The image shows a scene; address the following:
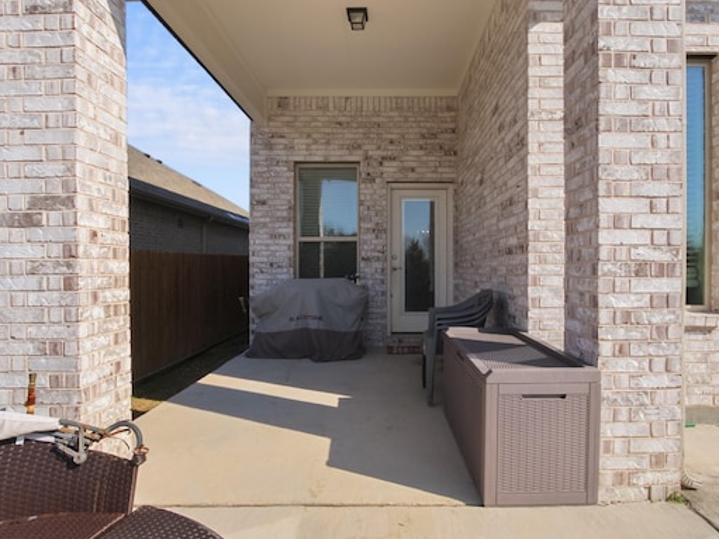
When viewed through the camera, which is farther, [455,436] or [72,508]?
[455,436]

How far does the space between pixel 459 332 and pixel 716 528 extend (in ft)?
6.23

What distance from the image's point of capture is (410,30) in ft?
16.4

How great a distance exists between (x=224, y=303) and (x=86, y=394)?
22.4ft

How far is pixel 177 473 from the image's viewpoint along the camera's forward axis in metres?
2.80

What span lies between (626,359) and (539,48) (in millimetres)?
2274

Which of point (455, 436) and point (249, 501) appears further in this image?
point (455, 436)

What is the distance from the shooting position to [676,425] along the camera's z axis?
229 cm

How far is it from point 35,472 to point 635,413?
2.53 m

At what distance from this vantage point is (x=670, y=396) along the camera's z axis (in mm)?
2283

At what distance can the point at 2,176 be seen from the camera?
2463 millimetres

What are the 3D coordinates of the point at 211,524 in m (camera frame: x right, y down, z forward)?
(-0.69, 1.20, 2.25)

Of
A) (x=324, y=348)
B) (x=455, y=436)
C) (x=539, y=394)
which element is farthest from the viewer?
(x=324, y=348)

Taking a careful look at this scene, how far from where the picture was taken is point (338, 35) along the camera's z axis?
5179mm

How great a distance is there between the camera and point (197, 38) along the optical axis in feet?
15.9

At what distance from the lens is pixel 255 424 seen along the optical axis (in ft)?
11.8

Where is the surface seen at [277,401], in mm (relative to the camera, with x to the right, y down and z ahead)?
(-707, 1159, 4164)

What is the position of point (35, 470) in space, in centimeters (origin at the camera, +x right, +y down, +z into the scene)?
(-102, 64, 156)

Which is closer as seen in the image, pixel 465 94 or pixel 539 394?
pixel 539 394

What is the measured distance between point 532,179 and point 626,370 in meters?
1.56

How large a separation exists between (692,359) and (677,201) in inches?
77.5

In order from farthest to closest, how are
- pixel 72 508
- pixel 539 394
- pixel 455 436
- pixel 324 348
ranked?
1. pixel 324 348
2. pixel 455 436
3. pixel 539 394
4. pixel 72 508

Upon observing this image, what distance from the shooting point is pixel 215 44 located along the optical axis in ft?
17.1
